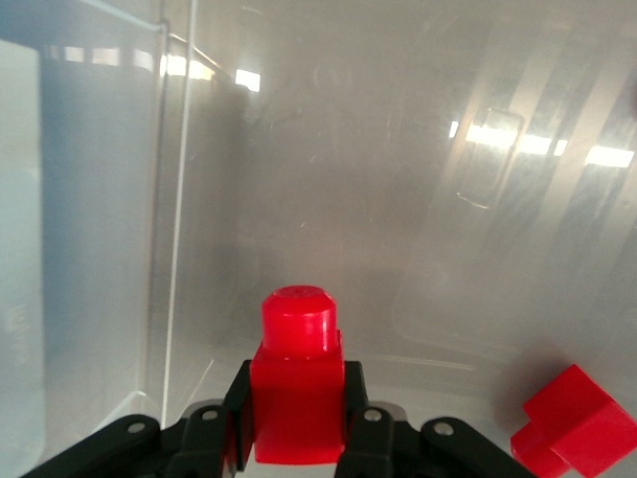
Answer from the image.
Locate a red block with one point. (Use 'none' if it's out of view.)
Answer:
column 298, row 373
